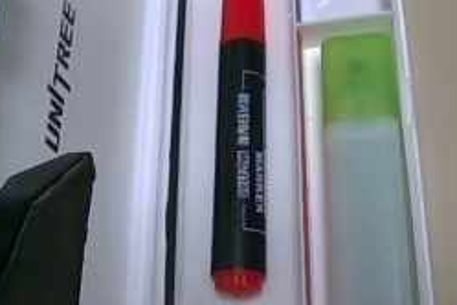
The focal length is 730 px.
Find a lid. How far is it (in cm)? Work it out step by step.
Position in the image: (360, 89)
Edges: (321, 79), (395, 75)
Apparent size = sqrt((395 - 321)**2 + (79 - 75)**2) = 74 px
Physical size ~ 2.6 cm
Distance = focal length * physical size / apparent size = 730 * 2.6 / 74 = 25.6 cm
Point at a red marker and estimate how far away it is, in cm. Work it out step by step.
Position in the image: (237, 217)
Edges: (217, 136), (263, 136)
Apparent size = 263 - 217 = 46 px
Physical size ~ 1.6 cm
Distance = focal length * physical size / apparent size = 730 * 1.6 / 46 = 25.4 cm
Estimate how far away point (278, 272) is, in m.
0.242
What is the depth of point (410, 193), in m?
0.244
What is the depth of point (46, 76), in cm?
22.0
